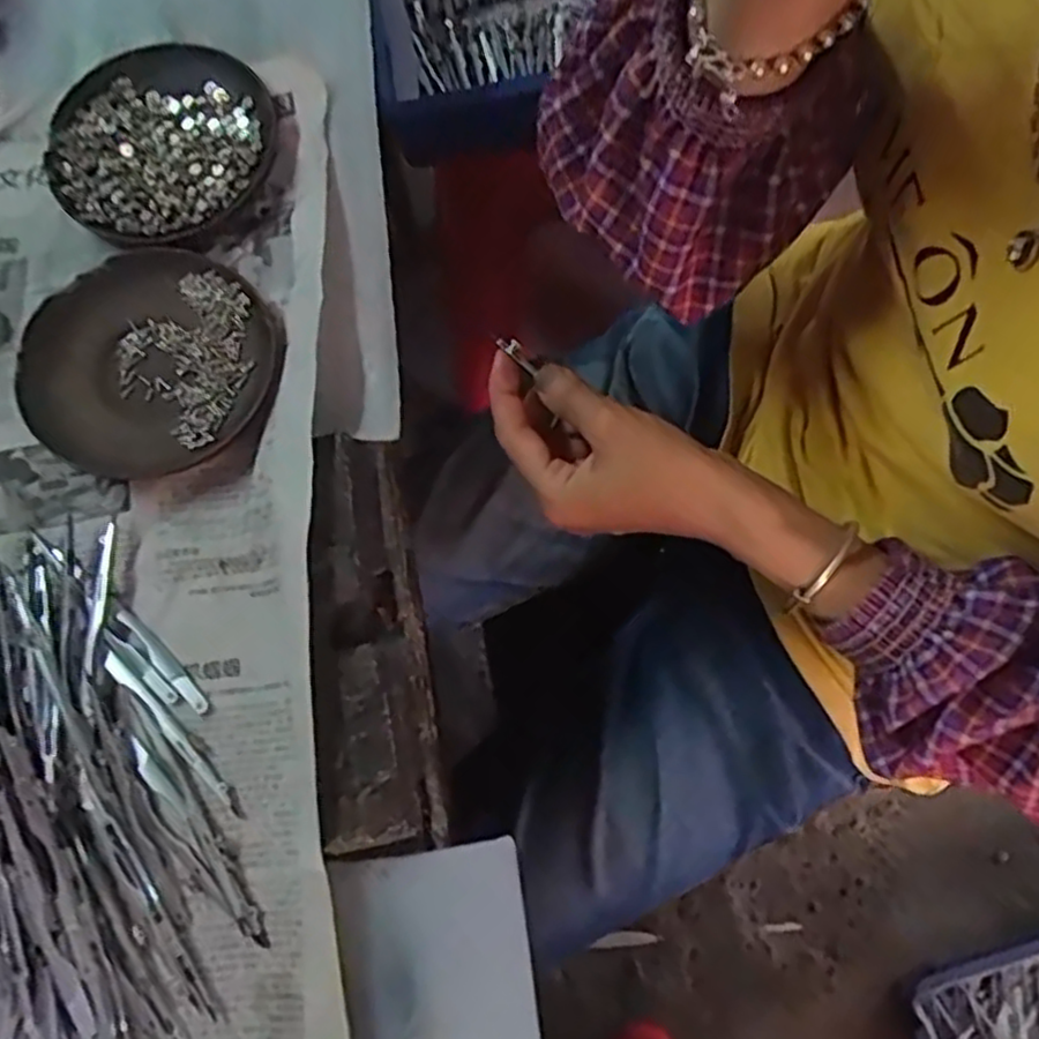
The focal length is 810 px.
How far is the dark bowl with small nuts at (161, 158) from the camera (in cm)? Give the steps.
Endpoints: (46, 148), (275, 148)
Real span ~ 11.7 cm
Span in the image = 275 - 46 = 229 px
Distance from the camera = focal length * real span / span in the image = 810 * 11.7 / 229 = 41.4 cm
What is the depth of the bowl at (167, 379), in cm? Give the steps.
Endpoints: (16, 363), (283, 363)
Real span ~ 12.6 cm
Span in the image = 283 - 16 = 267 px
Distance from the camera = focal length * real span / span in the image = 810 * 12.6 / 267 = 38.2 cm
